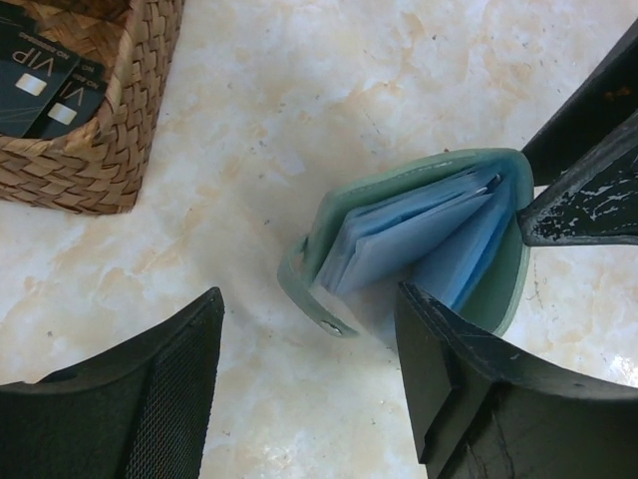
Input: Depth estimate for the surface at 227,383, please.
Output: 21.3 cm
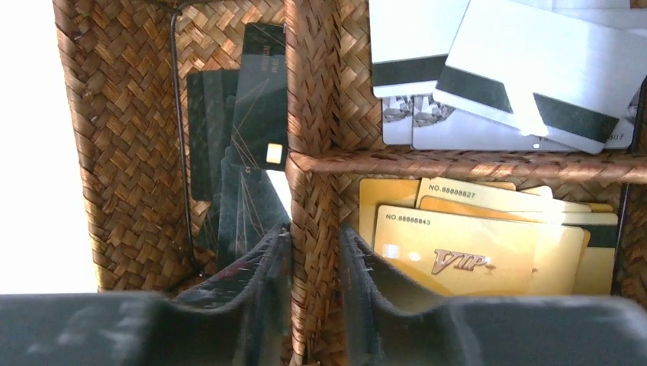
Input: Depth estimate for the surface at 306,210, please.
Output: 14.2 cm
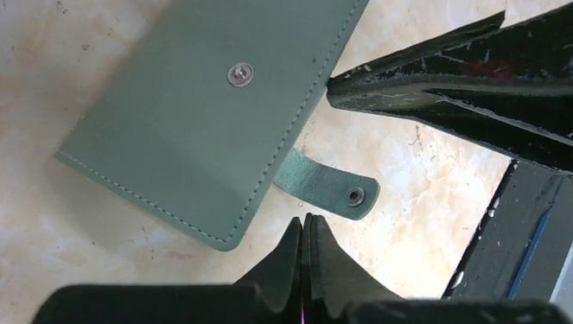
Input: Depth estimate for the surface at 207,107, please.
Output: 12.2 cm
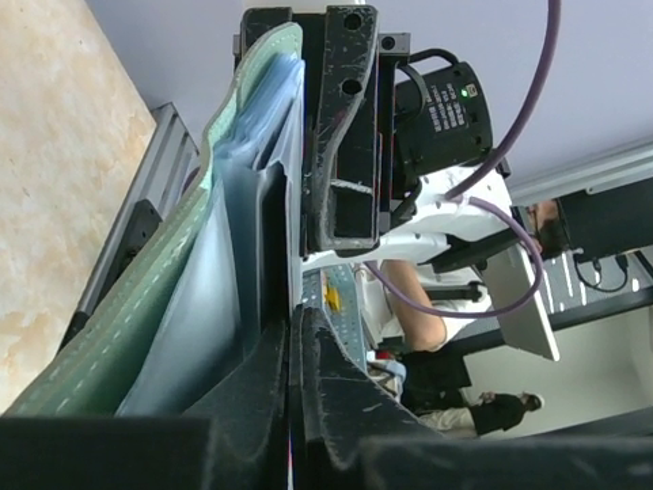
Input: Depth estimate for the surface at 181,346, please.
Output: 10.6 cm
